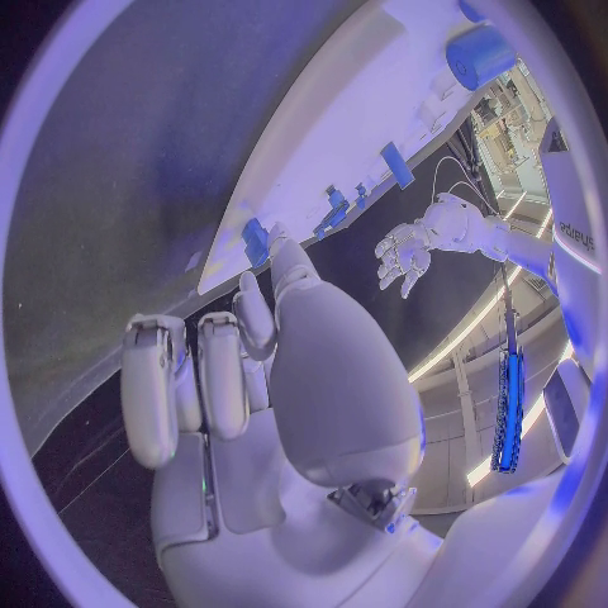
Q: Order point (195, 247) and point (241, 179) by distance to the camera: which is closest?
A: point (241, 179)
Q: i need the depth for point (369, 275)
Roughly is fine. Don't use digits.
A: one hundred nine centimetres
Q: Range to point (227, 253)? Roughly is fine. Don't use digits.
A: fourteen centimetres
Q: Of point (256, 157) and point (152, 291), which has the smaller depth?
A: point (256, 157)
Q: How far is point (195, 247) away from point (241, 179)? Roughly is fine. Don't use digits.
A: five centimetres
